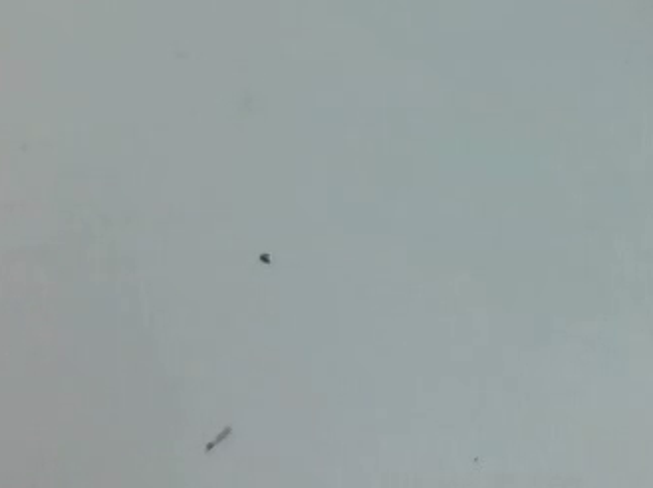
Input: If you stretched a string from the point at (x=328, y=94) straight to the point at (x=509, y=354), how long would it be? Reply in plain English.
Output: About 96mm apart.
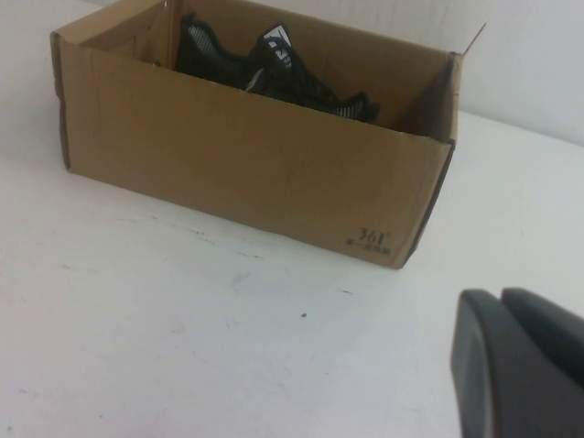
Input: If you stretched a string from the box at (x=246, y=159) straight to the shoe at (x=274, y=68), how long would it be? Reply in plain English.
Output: About 136mm apart.
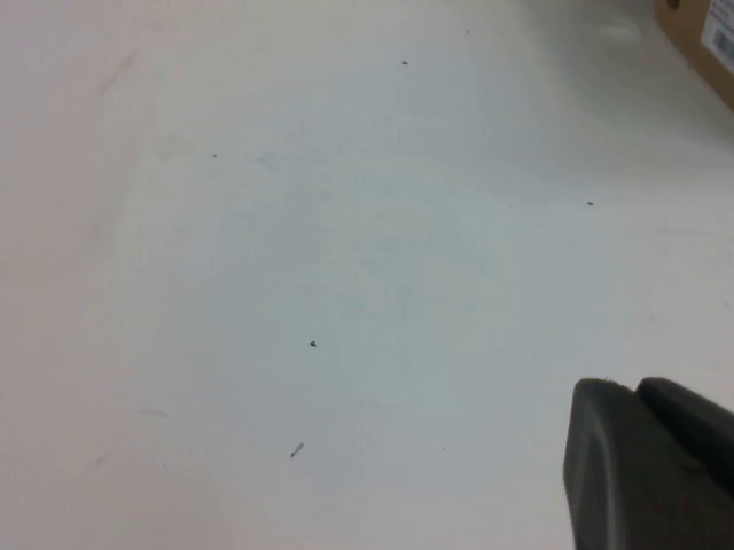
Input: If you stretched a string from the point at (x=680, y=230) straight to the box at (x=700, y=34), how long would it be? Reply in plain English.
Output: About 216mm apart.
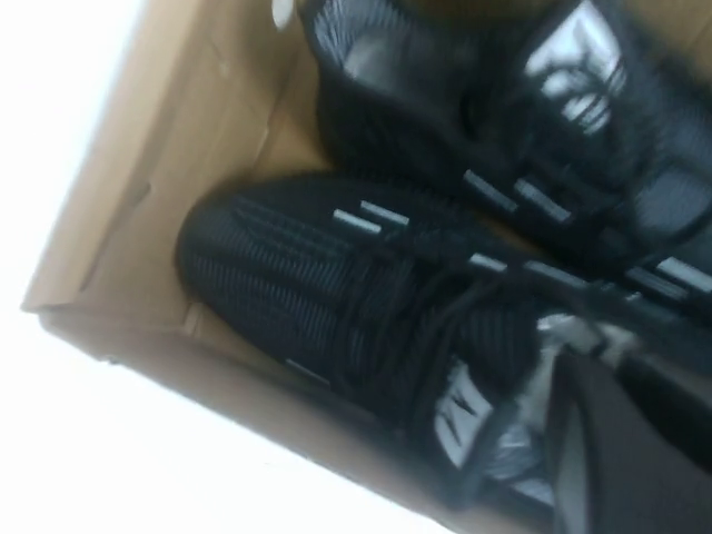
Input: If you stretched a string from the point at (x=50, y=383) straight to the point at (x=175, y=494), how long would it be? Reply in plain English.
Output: About 100mm apart.
